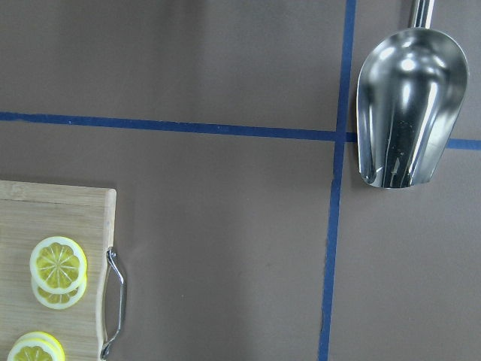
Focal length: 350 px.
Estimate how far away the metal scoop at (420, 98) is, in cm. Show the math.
Actual size ≈ 9.7 cm
Edges: (358, 81), (460, 109)
Size in the image = √((460 - 358)² + (109 - 81)²) = 106 px
Depth = focal length × actual size / size in the image = 350 × 9.7 / 106 = 32.0 cm
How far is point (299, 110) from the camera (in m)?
0.363
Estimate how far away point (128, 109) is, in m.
0.374
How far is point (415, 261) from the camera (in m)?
0.357
